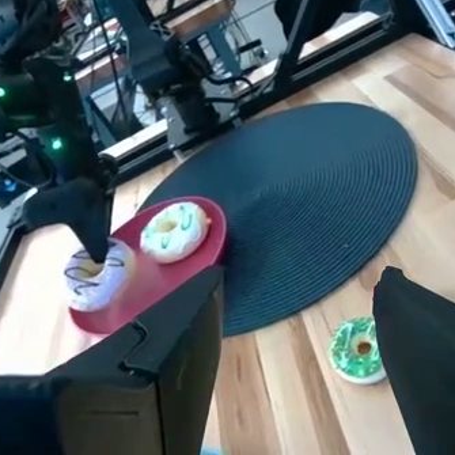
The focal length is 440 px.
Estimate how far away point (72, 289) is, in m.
0.46
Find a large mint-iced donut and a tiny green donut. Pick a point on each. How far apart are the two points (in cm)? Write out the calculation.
Large mint-iced donut: pixel (175, 230), depth ≈ 49.5 cm
Tiny green donut: pixel (353, 352), depth ≈ 31.4 cm
Offset in the image plane ≈ 18.2 cm
Depth offset = 49.5 - 31.4 = 18.1 cm
Distance = sqrt(offset in the image plane^2 + depth offset^2) = sqrt(18.2^2 + 18.1^2) = 25.7 cm
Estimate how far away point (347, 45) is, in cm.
71.8
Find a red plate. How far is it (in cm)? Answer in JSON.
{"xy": [158, 279], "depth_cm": 49.4}
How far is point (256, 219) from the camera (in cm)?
50.8
